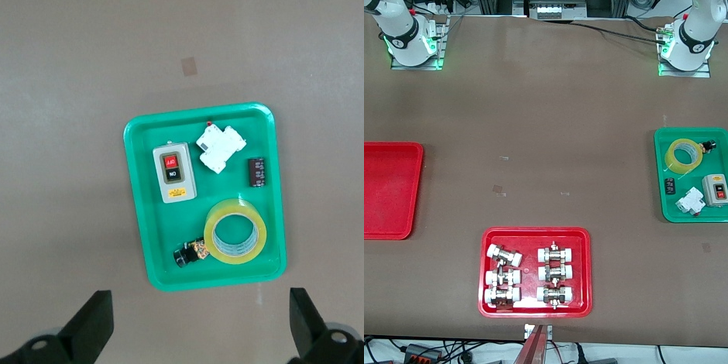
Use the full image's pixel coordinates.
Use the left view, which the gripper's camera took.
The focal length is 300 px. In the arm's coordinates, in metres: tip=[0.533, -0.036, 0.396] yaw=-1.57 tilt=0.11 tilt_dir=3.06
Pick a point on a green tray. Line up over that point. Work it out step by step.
Green tray: at (146, 140)
Spot straight below the gripper: (217, 174)
Error right in the picture ≈ -0.129 m
Error up in the picture ≈ 0.060 m
Picture right, in the arm's axes = (cos(yaw), sin(yaw)) = (cos(-1.57), sin(-1.57)) = (0.001, -1.000)
Picture up, in the arm's axes = (-sin(yaw), cos(yaw)) = (1.000, 0.001)
Move = error right · picture right + error up · picture up = -0.129 · (0.001, -1.000) + 0.060 · (1.000, 0.001) = (0.060, 0.129) m
Goal = tip + move = (0.533, -0.036) + (0.060, 0.129) = (0.593, 0.093) m
Distance to move = √(0.060² + 0.129²) = 0.142 m
Already lined up (within 0.02 m)? 0.142 ≥ 0.02, so no
